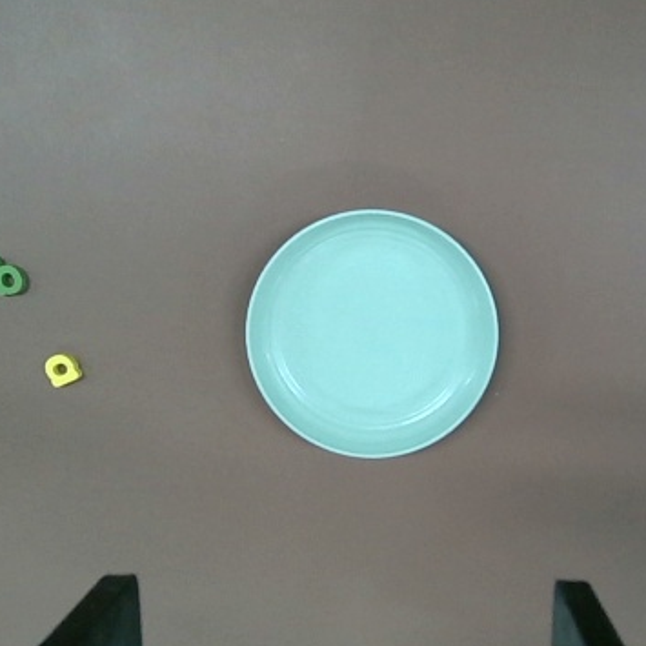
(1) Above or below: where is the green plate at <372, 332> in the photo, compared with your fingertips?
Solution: above
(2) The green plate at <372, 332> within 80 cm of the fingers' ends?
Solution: yes
